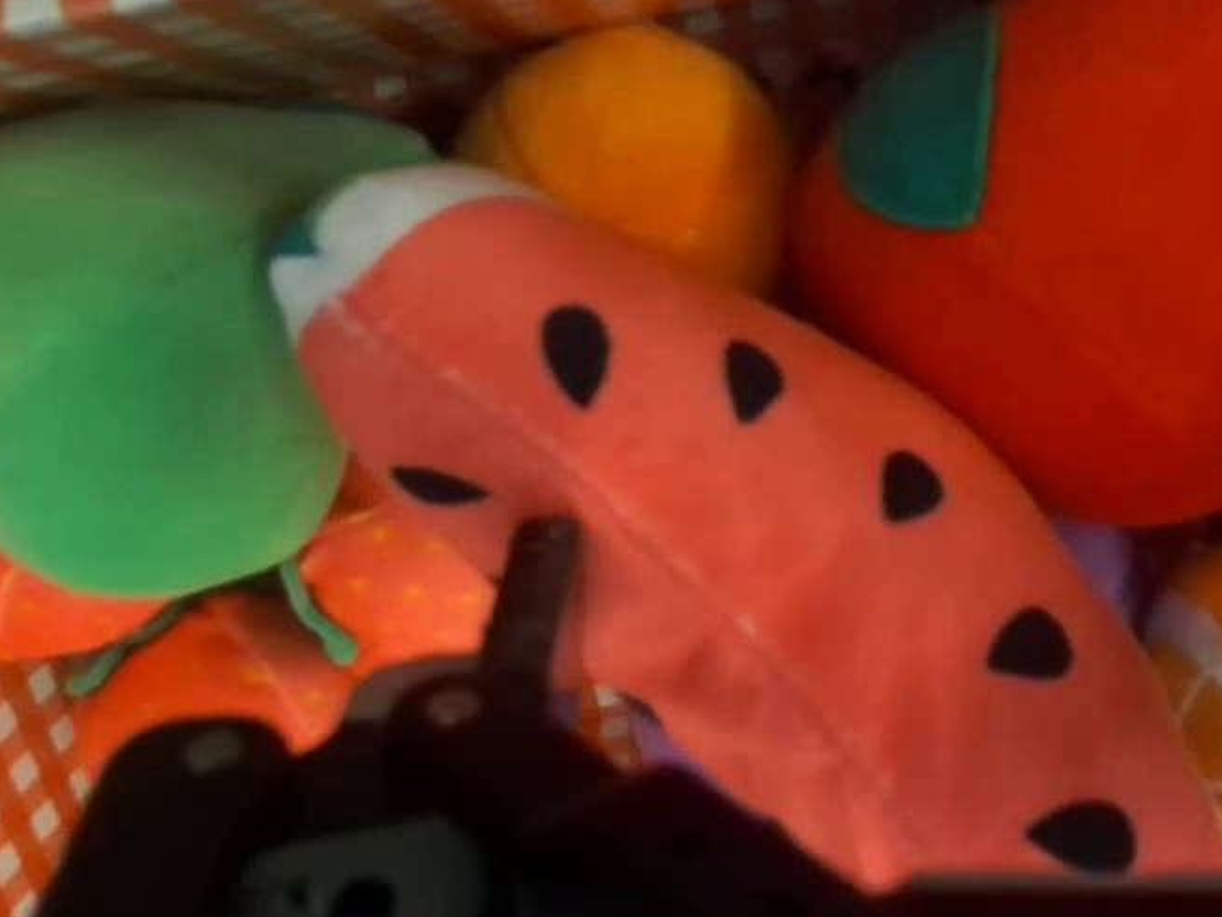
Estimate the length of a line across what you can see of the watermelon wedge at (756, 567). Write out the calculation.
Real size ~ 4.8 cm
Endpoints: (654, 721), (888, 372)
Apparent size = sqrt((888 - 654)**2 + (721 - 372)**2) = 420 px
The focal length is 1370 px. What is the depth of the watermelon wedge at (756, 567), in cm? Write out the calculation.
Depth = focal length * real size / apparent size = 1370 * 4.8 / 420 = 15.7 cm
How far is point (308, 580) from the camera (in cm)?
20.5
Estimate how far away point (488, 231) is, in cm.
14.4
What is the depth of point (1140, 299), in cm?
15.7
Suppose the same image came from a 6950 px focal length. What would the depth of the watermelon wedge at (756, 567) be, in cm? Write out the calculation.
Depth = focal length * real size / apparent size = 6950 * 4.8 / 420 = 79.4 cm
